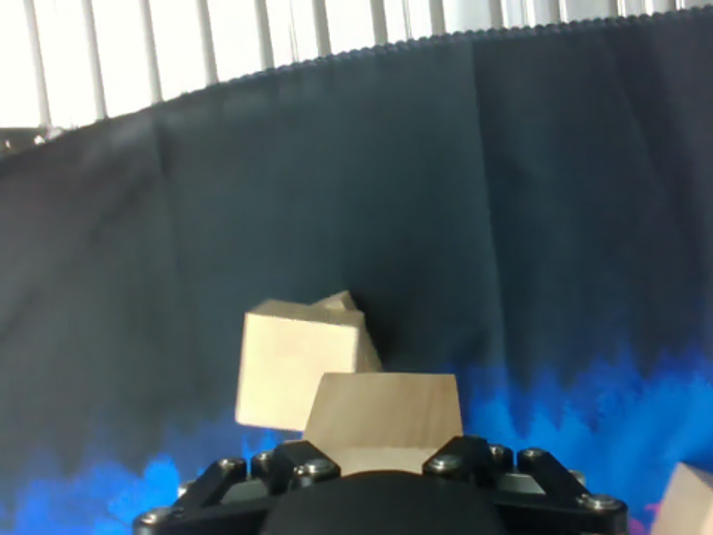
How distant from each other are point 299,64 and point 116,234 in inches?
6.76

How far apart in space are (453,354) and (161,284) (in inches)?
8.24

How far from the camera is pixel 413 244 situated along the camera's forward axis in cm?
46.2

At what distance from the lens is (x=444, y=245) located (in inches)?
18.11

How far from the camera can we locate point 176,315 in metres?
0.476

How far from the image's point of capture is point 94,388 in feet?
1.586

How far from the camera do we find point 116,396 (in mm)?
483

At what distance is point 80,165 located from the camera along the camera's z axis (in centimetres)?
47.4

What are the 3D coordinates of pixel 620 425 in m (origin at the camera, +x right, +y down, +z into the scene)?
(0.183, 0.110, 0.459)

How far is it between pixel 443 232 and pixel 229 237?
14.8 cm

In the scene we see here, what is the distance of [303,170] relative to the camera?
1.521ft

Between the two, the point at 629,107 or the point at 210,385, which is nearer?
the point at 629,107

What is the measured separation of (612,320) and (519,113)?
0.156 meters

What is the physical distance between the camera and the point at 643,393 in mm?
457

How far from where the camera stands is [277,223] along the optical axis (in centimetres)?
46.7

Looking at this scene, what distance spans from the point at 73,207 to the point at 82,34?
0.384ft

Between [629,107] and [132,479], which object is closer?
[629,107]

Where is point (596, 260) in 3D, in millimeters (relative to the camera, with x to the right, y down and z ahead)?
(165, -5, 453)

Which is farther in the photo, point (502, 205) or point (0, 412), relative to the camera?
point (0, 412)

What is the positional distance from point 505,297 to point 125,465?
0.292m

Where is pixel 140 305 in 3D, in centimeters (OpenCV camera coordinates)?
(-15.0, 2.6, 47.8)
